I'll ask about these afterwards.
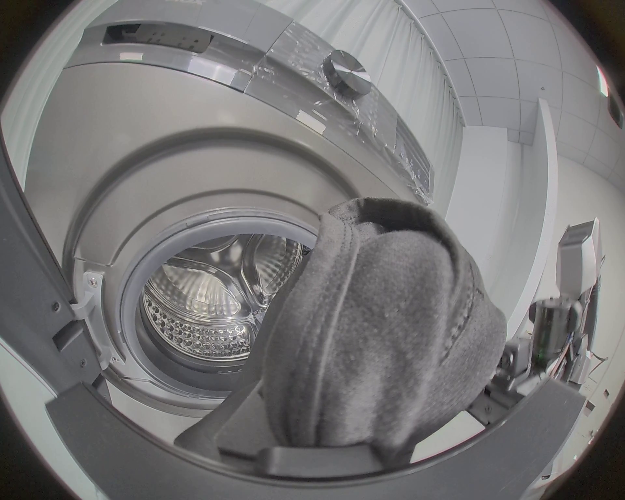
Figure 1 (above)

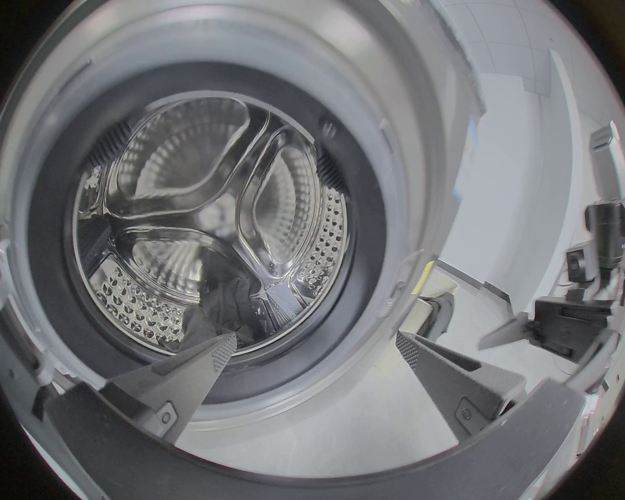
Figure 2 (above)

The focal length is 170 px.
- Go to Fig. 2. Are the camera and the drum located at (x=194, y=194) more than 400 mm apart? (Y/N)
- N.
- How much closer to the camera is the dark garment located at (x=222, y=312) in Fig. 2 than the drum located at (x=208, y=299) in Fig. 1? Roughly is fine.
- 109 mm.
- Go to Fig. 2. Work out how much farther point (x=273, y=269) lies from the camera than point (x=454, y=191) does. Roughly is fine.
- Approximately 295 mm.
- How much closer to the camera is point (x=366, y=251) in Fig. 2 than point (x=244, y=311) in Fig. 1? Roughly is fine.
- 357 mm.
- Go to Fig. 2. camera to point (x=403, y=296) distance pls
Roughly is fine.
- Approximately 220 mm.
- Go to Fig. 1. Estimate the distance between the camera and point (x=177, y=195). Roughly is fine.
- Approximately 116 mm.
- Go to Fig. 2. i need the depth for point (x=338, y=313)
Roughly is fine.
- Approximately 214 mm.
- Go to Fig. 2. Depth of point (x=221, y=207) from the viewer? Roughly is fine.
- Approximately 317 mm.
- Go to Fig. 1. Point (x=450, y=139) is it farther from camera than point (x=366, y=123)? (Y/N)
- Y.
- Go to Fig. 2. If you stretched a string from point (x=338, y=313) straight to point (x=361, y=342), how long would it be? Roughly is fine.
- Approximately 66 mm.
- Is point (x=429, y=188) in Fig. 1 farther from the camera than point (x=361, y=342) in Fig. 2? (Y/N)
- Y.
